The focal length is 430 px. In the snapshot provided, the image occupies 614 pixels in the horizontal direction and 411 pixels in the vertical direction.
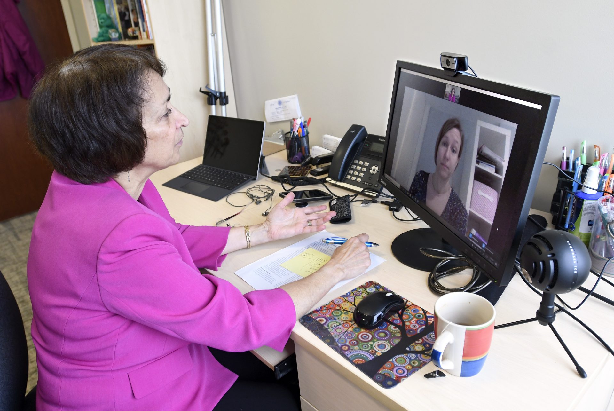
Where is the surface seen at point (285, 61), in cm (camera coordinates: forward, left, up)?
(188, 9, 63)

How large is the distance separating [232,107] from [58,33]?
1.76 metres

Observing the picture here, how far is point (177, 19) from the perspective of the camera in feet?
6.28

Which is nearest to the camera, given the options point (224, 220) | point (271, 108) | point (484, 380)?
point (484, 380)

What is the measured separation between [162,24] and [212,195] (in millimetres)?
876

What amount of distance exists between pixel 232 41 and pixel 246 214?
1.11 meters

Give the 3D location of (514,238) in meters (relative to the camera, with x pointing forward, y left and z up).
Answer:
(0.74, -0.35, -0.06)

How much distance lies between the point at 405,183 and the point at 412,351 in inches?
18.6

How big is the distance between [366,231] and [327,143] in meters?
0.65

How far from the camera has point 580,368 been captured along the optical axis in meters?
0.70

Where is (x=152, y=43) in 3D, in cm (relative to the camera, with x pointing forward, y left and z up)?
(207, 74, 77)

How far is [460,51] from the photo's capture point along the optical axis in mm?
1276

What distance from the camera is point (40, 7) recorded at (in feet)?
9.67

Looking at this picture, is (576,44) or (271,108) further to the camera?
(271,108)

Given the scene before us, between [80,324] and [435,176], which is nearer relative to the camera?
[80,324]

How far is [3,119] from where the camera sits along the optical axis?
296cm

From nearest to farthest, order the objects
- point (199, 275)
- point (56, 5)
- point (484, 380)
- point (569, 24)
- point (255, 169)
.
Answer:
point (484, 380)
point (199, 275)
point (569, 24)
point (255, 169)
point (56, 5)

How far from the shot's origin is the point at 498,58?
120cm

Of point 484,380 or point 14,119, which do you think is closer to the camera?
point 484,380

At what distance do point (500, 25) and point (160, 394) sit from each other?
123cm

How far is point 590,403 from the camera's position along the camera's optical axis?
72 centimetres

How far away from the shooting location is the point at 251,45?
2012 millimetres

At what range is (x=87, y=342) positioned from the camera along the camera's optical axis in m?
0.82
